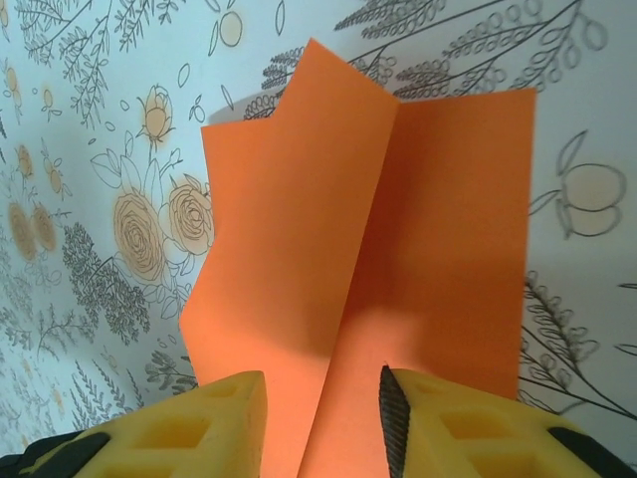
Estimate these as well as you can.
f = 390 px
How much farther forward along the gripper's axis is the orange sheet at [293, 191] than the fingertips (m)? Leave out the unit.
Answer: 0.024
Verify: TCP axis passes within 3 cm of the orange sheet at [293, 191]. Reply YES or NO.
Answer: NO
